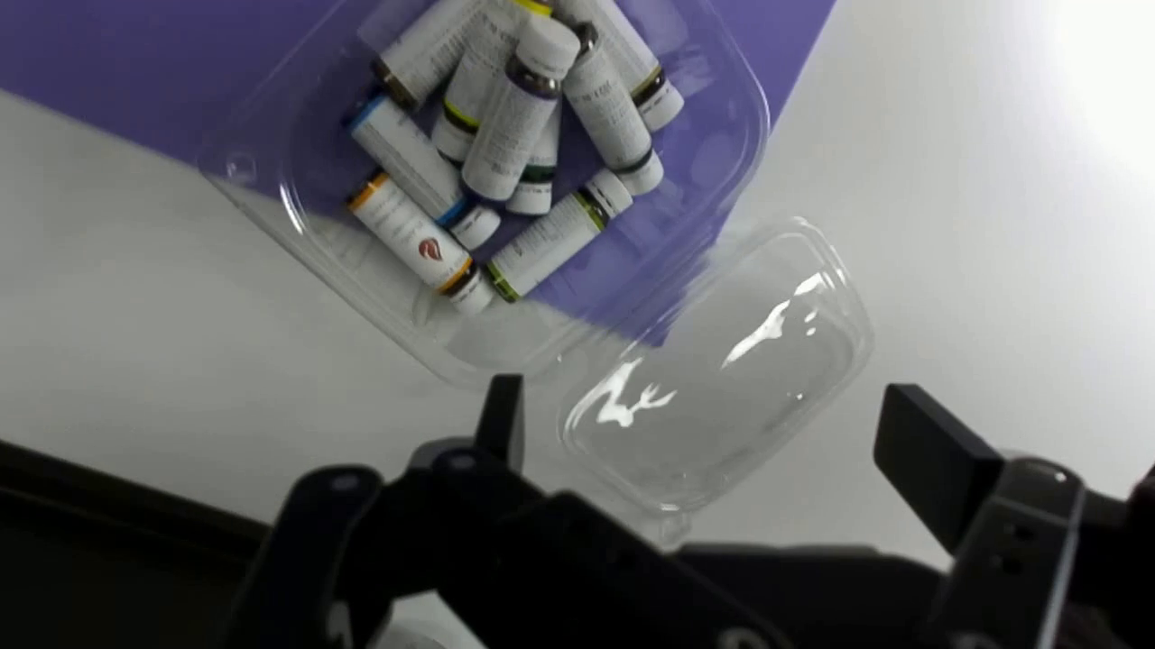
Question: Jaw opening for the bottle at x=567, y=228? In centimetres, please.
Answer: 2.3 centimetres.

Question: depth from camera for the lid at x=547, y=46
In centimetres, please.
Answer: 24.6 centimetres.

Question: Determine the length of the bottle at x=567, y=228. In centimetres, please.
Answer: 7.8 centimetres.

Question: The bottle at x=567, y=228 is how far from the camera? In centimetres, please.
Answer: 31.2 centimetres.

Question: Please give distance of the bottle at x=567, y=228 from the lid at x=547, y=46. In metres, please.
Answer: 0.088 metres.

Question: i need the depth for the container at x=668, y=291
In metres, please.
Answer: 0.359 metres.

